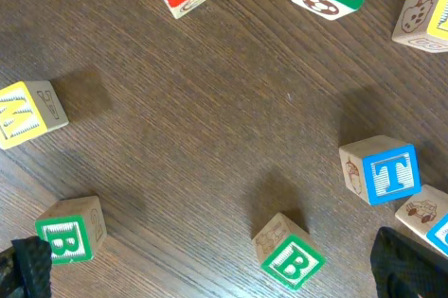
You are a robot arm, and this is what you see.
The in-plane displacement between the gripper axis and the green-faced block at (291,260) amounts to 0.055 m to the right and 0.075 m down.
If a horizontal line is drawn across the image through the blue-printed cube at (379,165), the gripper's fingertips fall below it.
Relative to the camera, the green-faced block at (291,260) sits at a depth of 0.187 m.
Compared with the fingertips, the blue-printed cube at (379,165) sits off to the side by 0.102 m to the right.
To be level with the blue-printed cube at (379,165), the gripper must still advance 0.081 m.
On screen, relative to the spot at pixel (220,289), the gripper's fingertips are higher.
